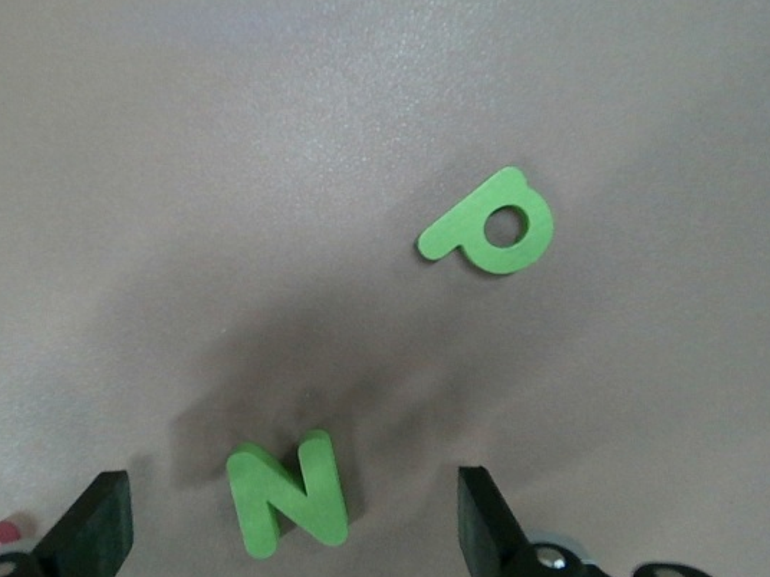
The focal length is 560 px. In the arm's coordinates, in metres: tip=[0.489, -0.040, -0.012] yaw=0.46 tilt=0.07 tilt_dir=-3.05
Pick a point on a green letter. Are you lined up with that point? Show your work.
Green letter: at (266, 490)
Going straight down, the gripper lands at: (295, 478)
Error right in the picture ≈ -0.007 m
Error up in the picture ≈ 0.002 m
Picture right, in the arm's axes = (cos(yaw), sin(yaw)) = (cos(0.46), sin(0.46)) = (0.896, 0.444)
Picture up, in the arm's axes = (-sin(yaw), cos(yaw)) = (-0.444, 0.896)
Move = error right × picture right + error up × picture up = -0.007 × (0.896, 0.444) + 0.002 × (-0.444, 0.896) = (-0.007, -0.001) m
New position = tip + move = (0.489, -0.040) + (-0.007, -0.001) = (0.482, -0.041) m
Length of the move = √((-0.007)² + (-0.001)²) = 0.007 m
Lined up (within 0.02 m)? 0.007 < 0.02, so yes
